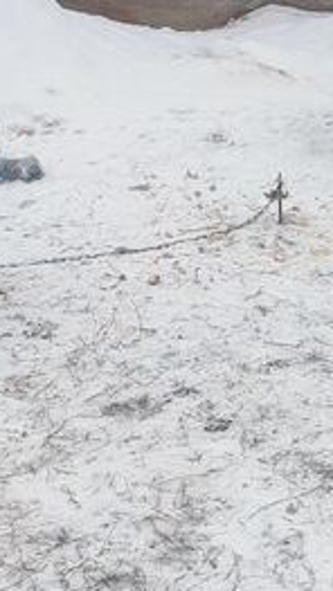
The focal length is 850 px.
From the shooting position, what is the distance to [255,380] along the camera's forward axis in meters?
3.63

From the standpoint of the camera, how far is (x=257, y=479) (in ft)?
9.88

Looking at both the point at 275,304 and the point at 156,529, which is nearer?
the point at 156,529

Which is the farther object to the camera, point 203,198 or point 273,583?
point 203,198

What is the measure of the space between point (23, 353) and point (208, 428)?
110cm

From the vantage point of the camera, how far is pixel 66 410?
356cm

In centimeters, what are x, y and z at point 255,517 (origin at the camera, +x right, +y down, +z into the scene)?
(30, 74, 283)

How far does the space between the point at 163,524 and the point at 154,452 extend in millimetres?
415

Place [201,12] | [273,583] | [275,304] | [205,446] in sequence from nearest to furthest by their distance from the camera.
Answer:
[273,583] → [205,446] → [275,304] → [201,12]

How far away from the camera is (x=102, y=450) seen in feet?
10.7

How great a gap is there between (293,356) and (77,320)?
1.14m

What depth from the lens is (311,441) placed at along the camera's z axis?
3.18 m

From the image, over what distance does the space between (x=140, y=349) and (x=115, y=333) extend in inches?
8.3

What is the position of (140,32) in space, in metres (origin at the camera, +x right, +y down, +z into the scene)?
(-0.31, -3.23, 10.51)

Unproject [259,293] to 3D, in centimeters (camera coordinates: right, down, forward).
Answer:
(49, -1, 441)

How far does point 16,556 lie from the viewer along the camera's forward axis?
9.12 ft

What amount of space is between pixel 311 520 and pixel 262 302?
1681mm

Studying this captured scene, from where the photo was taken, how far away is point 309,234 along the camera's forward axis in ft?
16.6

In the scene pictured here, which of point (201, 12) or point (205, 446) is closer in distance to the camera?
point (205, 446)

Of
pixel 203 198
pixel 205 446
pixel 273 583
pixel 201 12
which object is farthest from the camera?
pixel 201 12

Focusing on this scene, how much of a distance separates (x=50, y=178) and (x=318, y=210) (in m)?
2.03

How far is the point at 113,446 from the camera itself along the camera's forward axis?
3292 millimetres

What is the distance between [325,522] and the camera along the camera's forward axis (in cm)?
277
